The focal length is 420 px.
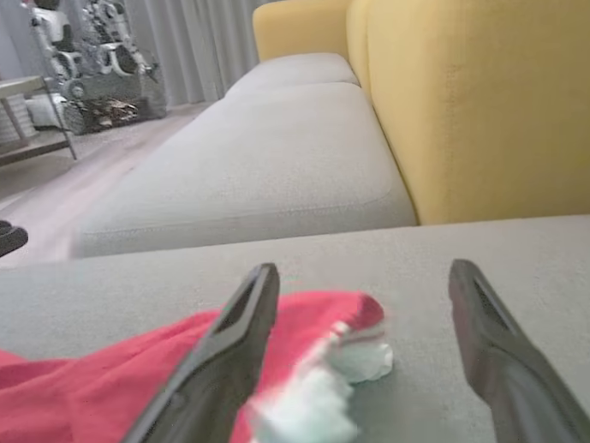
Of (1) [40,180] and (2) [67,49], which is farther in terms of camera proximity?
(2) [67,49]

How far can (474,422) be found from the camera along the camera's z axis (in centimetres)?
22.3

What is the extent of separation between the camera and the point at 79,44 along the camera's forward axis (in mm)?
3550

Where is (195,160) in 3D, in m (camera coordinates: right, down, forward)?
(-0.184, -0.114, 0.839)

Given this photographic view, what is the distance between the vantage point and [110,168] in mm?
2324

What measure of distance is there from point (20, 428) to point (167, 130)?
2.910 m

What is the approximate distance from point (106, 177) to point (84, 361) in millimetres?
2048

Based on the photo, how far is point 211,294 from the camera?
1.276 feet

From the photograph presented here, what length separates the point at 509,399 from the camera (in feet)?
0.217

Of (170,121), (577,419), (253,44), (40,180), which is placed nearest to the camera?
(577,419)

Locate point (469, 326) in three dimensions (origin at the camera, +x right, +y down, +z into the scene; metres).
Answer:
(0.037, 0.022, 0.083)

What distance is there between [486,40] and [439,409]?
430 mm

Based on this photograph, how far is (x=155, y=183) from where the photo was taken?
774 millimetres

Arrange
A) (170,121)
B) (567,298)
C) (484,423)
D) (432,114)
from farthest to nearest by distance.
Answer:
(170,121)
(432,114)
(567,298)
(484,423)

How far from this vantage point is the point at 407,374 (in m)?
0.261

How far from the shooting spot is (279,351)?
0.228 metres

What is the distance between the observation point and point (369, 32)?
140.6 centimetres

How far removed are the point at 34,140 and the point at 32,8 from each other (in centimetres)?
101.0

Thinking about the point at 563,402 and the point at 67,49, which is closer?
the point at 563,402

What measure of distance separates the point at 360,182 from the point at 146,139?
2.415 metres

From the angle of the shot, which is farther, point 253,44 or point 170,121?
point 253,44

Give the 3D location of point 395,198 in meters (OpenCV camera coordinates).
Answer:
(0.162, -0.038, 0.670)

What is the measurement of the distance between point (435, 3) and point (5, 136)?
3.581 metres
